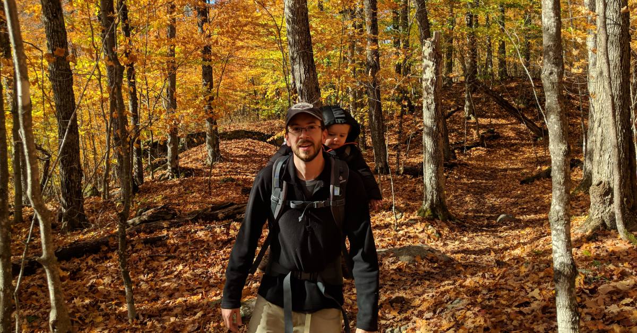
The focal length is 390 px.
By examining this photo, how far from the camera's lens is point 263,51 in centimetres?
1678

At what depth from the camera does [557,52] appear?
10.2ft

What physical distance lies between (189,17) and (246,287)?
12.3 meters

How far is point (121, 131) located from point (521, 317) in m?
5.07

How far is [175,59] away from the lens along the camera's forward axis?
41.2 feet

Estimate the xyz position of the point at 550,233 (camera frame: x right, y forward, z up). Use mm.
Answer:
(4573, 7730, -1315)

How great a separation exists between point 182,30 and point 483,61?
75.6 feet

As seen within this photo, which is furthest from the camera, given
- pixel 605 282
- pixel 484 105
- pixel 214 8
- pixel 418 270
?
pixel 484 105

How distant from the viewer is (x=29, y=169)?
9.40 ft

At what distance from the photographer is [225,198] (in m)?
10.8

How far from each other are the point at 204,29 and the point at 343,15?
4.61m

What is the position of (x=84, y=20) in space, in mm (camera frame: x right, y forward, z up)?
(-4780, 7988, 2972)

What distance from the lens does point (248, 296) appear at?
5.72 m

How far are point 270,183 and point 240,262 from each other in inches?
21.0

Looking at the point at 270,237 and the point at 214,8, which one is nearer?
the point at 270,237

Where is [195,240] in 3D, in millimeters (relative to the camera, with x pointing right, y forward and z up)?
(-2531, 8031, -1518)

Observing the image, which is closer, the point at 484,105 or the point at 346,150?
the point at 346,150

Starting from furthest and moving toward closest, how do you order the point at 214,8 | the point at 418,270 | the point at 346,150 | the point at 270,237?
the point at 214,8
the point at 418,270
the point at 346,150
the point at 270,237

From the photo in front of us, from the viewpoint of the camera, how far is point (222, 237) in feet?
26.9

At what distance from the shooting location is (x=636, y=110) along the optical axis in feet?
55.0

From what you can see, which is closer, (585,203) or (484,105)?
(585,203)

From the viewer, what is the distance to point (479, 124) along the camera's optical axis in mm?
20516

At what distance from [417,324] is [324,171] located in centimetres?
295
